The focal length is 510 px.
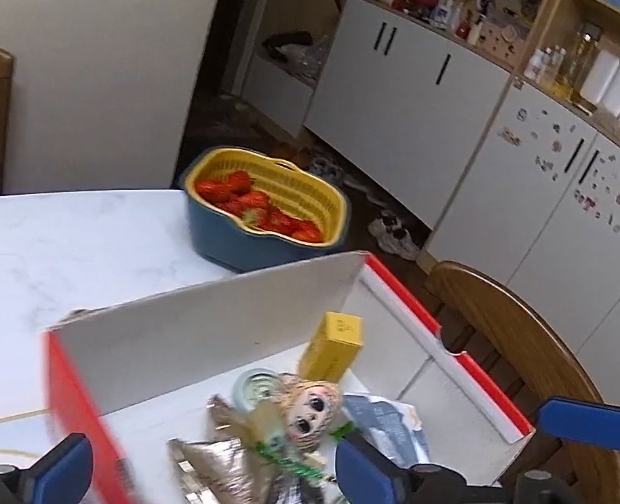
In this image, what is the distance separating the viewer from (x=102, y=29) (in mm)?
1079

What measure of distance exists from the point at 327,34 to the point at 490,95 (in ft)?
4.26

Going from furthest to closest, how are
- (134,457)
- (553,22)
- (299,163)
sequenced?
(299,163) > (553,22) > (134,457)

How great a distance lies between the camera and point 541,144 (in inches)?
71.17

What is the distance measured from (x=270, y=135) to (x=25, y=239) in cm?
257.8

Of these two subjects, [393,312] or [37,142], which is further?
[37,142]

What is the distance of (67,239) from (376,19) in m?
2.22

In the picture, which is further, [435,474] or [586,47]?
[586,47]

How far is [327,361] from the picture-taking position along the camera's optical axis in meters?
0.41

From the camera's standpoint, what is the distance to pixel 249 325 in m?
0.40

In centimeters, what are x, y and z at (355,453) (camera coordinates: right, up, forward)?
(1.3, -5.1, 12.3)

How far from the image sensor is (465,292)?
71.9cm

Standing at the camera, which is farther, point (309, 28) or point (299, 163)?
point (309, 28)

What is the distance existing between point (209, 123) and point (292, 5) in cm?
96.0

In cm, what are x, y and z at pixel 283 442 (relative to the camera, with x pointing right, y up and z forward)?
(-1.6, -12.9, 32.8)

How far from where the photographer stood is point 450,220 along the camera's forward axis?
2.16 m

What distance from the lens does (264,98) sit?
118.70 inches

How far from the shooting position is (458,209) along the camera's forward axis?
2123 millimetres

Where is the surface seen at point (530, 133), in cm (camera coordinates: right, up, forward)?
(87.8, 47.8, 183.5)

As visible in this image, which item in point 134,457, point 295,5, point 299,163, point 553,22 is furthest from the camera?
point 295,5

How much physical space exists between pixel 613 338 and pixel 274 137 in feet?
6.88

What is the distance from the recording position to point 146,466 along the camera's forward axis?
0.32 metres

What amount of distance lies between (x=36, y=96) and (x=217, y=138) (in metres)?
1.62
